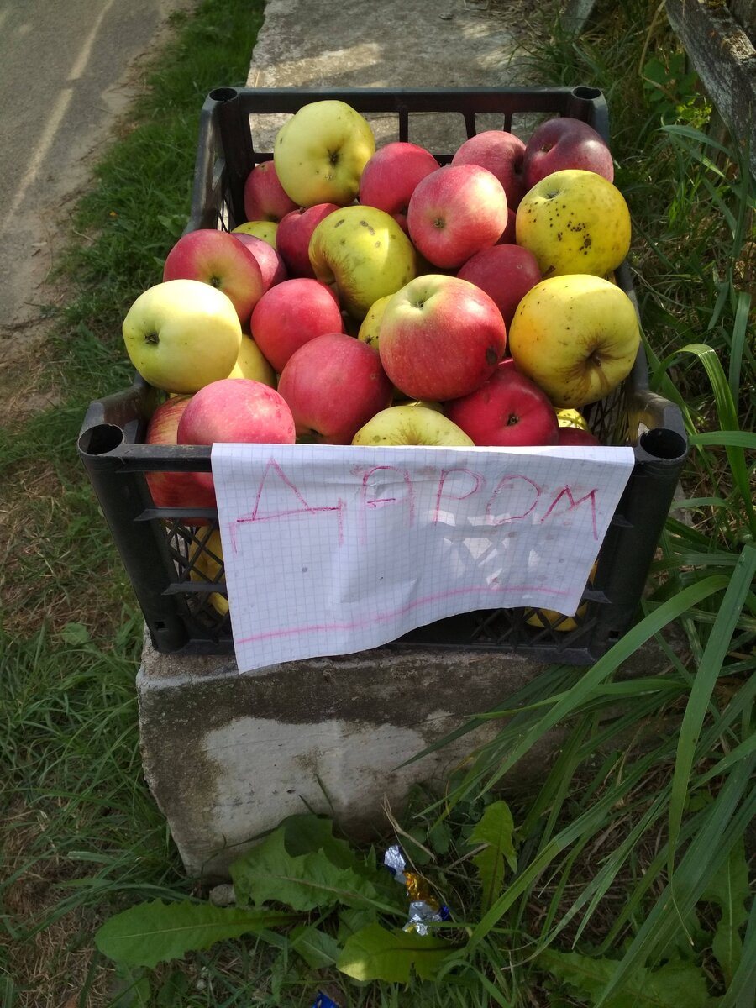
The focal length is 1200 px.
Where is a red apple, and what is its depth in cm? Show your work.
Pixel: (440, 338)
Edges: (391, 380), (488, 296)
Span in the image = sqrt((488 - 391)^2 + (380 - 296)^2) = 128 px
Physical span: about 7.2 cm
Depth = focal length * physical span / span in the image = 1200 * 7.2 / 128 = 67.5 cm
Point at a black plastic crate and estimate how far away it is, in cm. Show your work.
Pixel: (185, 541)
Edges: (139, 380), (658, 536)
Span in the image = sqrt((658 - 139)^2 + (536 - 380)^2) = 542 px
Physical span: about 29.8 cm
Depth = focal length * physical span / span in the image = 1200 * 29.8 / 542 = 66.0 cm
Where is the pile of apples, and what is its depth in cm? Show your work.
Pixel: (393, 297)
Edges: (131, 358), (627, 245)
Span in the image = sqrt((627 - 131)^2 + (358 - 245)^2) = 509 px
Physical span: about 30.5 cm
Depth = focal length * physical span / span in the image = 1200 * 30.5 / 509 = 71.9 cm
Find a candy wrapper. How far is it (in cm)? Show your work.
Pixel: (415, 893)
Edges: (389, 847), (430, 923)
Span in the image = sqrt((430 - 389)^2 + (923 - 847)^2) = 86 px
Physical span: about 5.3 cm
Depth = focal length * physical span / span in the image = 1200 * 5.3 / 86 = 74.0 cm
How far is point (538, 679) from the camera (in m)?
0.695
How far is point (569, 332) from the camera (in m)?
0.657
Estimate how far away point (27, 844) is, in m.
0.814
